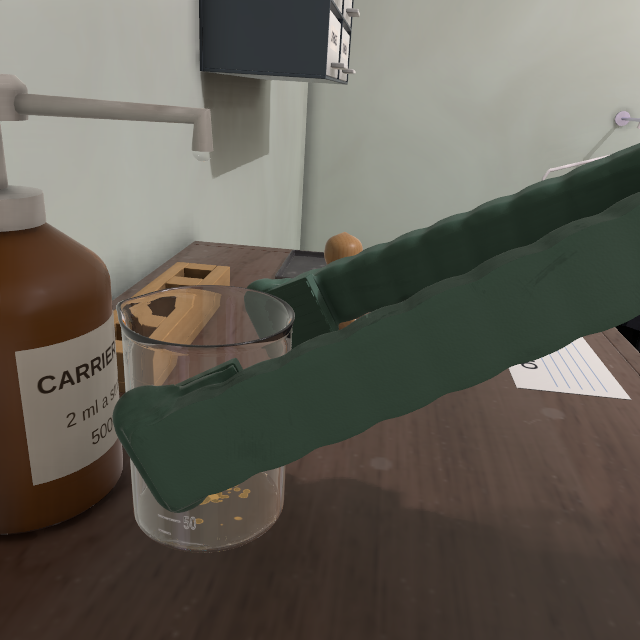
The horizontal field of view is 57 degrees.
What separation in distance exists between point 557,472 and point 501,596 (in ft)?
0.34

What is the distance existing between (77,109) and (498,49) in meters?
1.51

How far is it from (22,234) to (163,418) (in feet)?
0.36

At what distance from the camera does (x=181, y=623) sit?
0.21m

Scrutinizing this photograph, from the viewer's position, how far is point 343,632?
0.21 m

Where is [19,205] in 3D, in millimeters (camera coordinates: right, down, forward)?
(-115, -44, 227)

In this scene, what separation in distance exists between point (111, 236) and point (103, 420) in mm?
290

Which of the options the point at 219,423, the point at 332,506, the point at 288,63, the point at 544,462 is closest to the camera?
the point at 219,423

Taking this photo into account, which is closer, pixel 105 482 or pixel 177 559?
pixel 177 559

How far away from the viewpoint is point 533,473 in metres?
0.31

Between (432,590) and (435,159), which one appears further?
(435,159)

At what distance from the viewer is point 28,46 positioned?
1.220 ft

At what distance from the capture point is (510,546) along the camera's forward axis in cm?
26.2

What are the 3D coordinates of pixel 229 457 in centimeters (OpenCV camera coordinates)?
(-2.7, 4.0, 17.4)

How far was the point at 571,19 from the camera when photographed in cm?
145.4

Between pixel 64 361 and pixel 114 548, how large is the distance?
0.266 feet

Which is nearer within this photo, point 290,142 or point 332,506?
point 332,506

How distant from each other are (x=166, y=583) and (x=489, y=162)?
1.55 meters

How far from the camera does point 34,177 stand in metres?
0.39

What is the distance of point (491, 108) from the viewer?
1.54 meters

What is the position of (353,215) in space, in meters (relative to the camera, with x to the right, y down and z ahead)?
(0.095, -0.297, 1.686)

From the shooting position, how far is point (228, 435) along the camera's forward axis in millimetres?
172

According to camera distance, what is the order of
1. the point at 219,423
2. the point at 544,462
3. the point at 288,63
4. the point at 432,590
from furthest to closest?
the point at 288,63 > the point at 544,462 > the point at 432,590 > the point at 219,423
